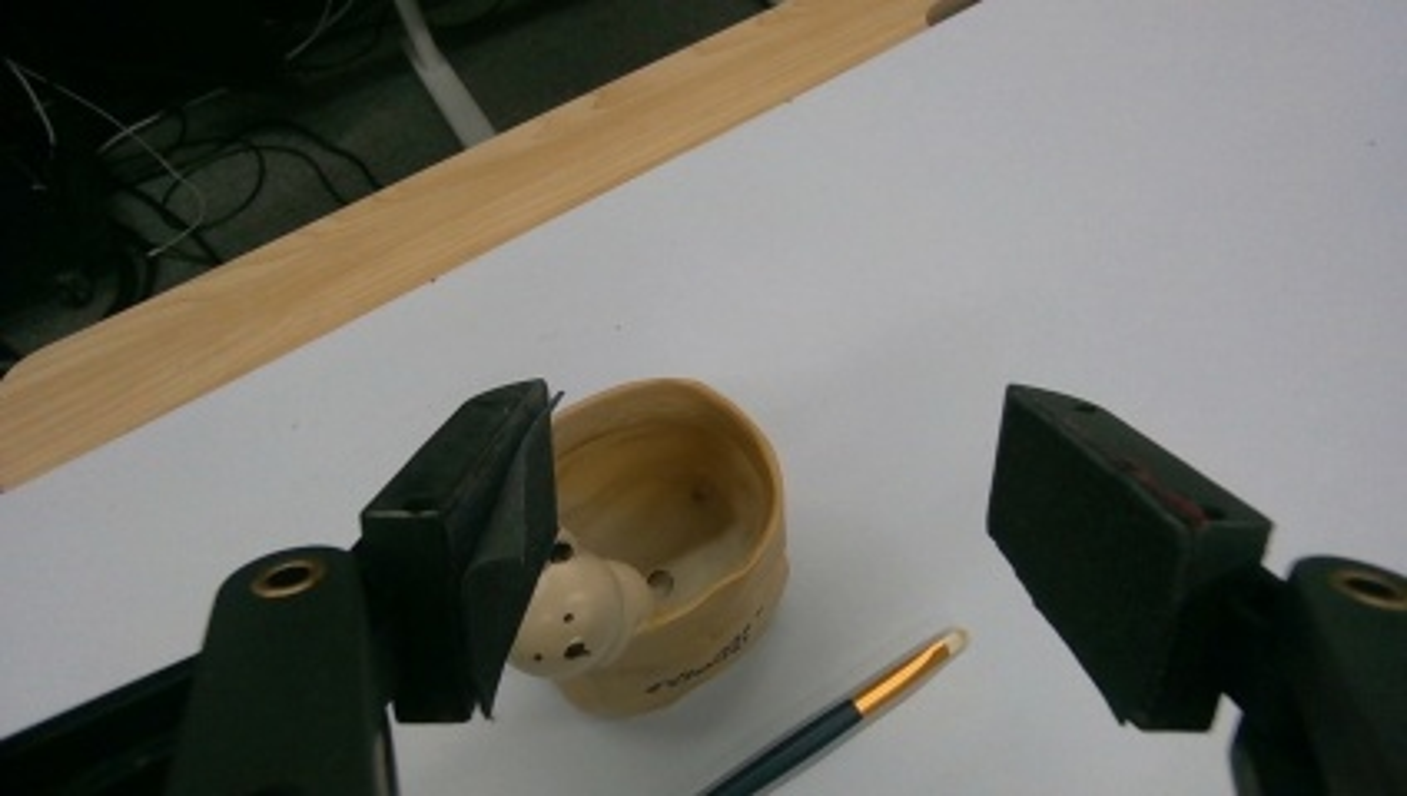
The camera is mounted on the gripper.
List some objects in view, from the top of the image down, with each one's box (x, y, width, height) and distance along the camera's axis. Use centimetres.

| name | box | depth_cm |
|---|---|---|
| black cable | [103, 222, 40, 96] | 135.8 |
| beige ceramic pot | [511, 378, 275, 338] | 24.4 |

